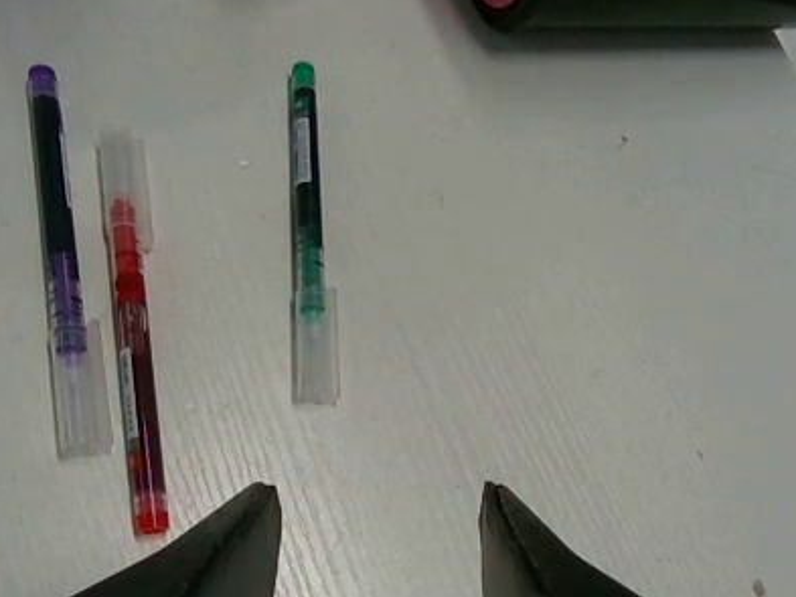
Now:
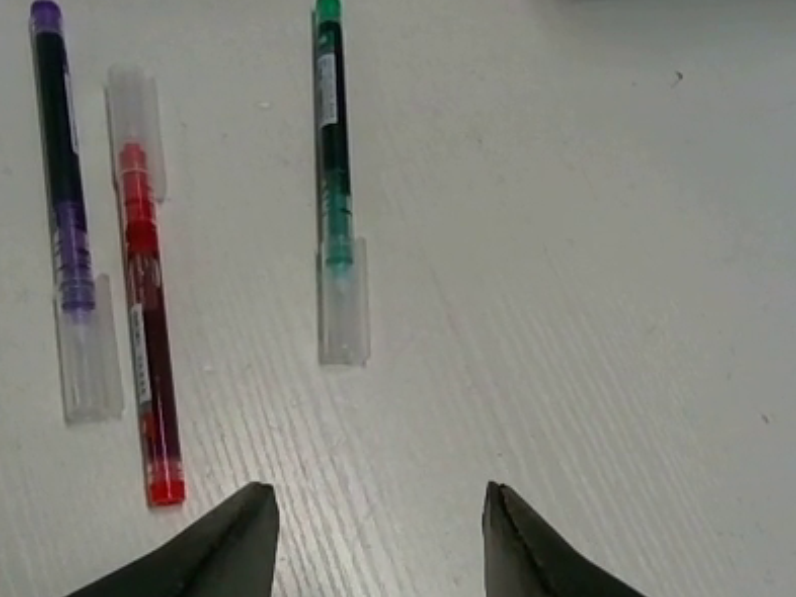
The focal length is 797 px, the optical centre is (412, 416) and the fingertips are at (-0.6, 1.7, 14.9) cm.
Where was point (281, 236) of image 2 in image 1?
[259, 285]
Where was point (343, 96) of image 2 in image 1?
[316, 156]
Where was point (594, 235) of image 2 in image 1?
[544, 286]
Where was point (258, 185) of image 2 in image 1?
[237, 238]
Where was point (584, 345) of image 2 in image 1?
[535, 386]
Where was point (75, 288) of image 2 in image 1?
[69, 333]
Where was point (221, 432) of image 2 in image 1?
[202, 466]
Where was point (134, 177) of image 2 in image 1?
[124, 230]
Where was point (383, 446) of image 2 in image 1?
[351, 479]
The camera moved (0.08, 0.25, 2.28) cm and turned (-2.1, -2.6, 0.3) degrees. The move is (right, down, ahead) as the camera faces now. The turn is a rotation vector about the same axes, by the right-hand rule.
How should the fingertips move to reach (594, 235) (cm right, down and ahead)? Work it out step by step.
In image 1: (544, 286)
Lens distortion: small
Corrected for the turn = (544, 286) rotated by (2.1, 2.6, -0.3) degrees = (582, 254)
Shift in y = 254 − 235 = 19 px
Pixels from centre = 254 − 416 = -162 px
Depth = (focal length × move down − pixels from centre × move ahead) / shift = (797 × 0.25 − (-162) × 2.28) / 19 = (199.25 − (-369.36)) / 19 = 568.61 / 19 = 29.9 cm
Right of the camera = (x − centre x) × depth / focal length = (594 − 412) × 29.9 / 797 = 6.8 cm
Down from the camera = (y − centre y) × depth / focal length = (235 − 416) × 29.9 / 797 = -6.8 cm
Offset = (right, down, depth) − fingertips = (6.8, -6.8, 29.9) − (-0.6, 1.7, 14.9) = (7.4, -8.5, 15.0) cm
Would the fingertips close on that exact spot? no
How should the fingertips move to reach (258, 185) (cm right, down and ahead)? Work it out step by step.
In image 1: (237, 238)
Lens distortion: small
Corrected for the turn = (237, 238) rotated by (2.1, 2.6, -0.3) degrees = (272, 210)
Shift in y = 210 − 185 = 25 px
Pixels from centre = 210 − 416 = -206 px
Depth = (focal length × move down − pixels from centre × move ahead) / shift = (797 × 0.25 − (-206) × 2.28) / 25 = (199.25 − (-469.68)) / 25 = 668.93 / 25 = 26.8 cm
Right of the camera = (x − centre x) × depth / focal length = (258 − 412) × 26.8 / 797 = -5.2 cm
Down from the camera = (y − centre y) × depth / focal length = (185 − 416) × 26.8 / 797 = -7.8 cm
Offset = (right, down, depth) − fingertips = (-5.2, -7.8, 26.8) − (-0.6, 1.7, 14.9) = (-4.6, -9.5, 11.9) cm
Would the fingertips close on that exact spot? no
